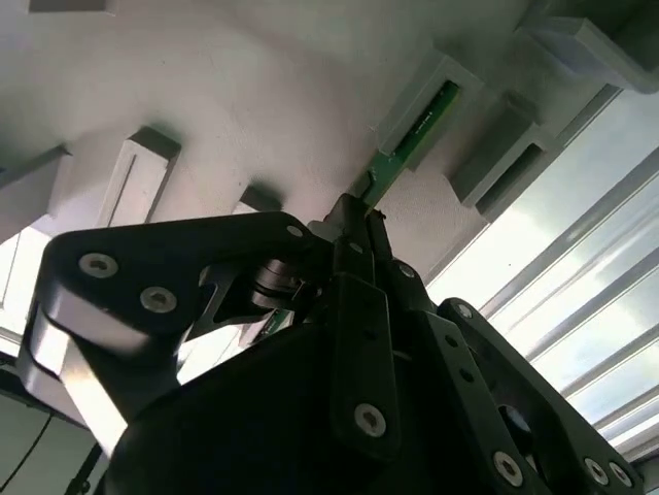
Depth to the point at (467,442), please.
approximately 68 millimeters

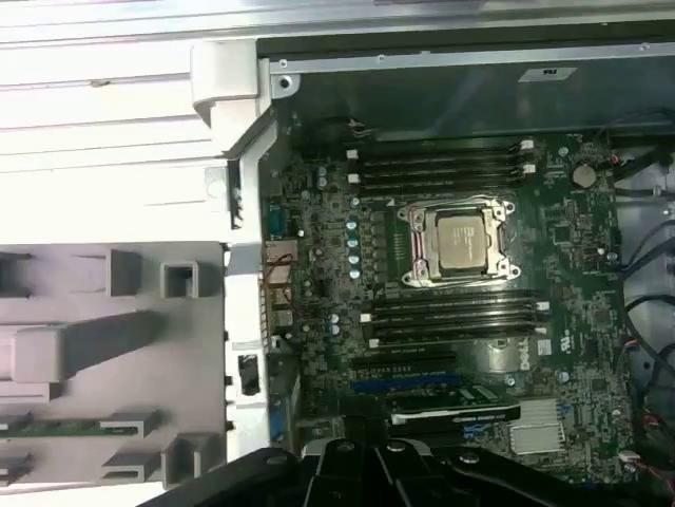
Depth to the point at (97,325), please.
approximately 276 millimeters

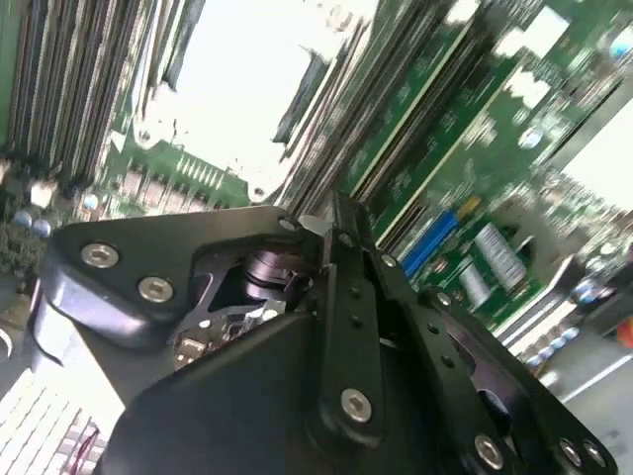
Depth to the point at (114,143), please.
approximately 175 millimeters

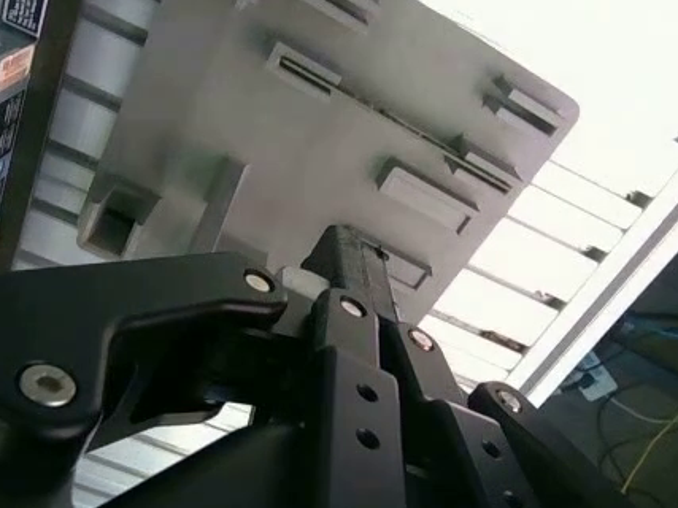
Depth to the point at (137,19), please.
approximately 325 millimeters

